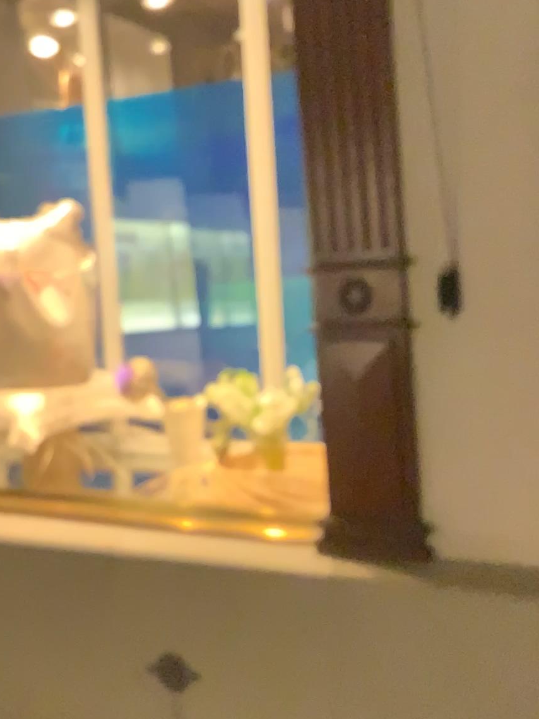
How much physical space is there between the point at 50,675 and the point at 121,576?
44 cm

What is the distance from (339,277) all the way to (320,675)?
981 mm

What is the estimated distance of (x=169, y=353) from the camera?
3.94 meters

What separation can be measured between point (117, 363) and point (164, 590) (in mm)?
1454

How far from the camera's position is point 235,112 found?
3648mm

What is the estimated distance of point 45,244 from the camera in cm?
369

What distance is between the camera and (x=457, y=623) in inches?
92.1

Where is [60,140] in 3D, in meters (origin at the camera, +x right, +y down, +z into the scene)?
(-0.83, -0.87, 4.09)

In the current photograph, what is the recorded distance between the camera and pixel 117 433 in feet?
12.2

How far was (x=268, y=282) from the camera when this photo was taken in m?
3.64

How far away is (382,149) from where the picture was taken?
2.44m

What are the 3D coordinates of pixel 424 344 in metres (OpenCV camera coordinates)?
(0.37, -0.04, 2.47)

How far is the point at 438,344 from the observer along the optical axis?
2445 millimetres

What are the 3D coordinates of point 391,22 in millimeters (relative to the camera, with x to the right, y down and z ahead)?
(286, -790, 2393)

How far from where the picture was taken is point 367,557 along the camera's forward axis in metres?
2.57

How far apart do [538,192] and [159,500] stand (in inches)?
61.5
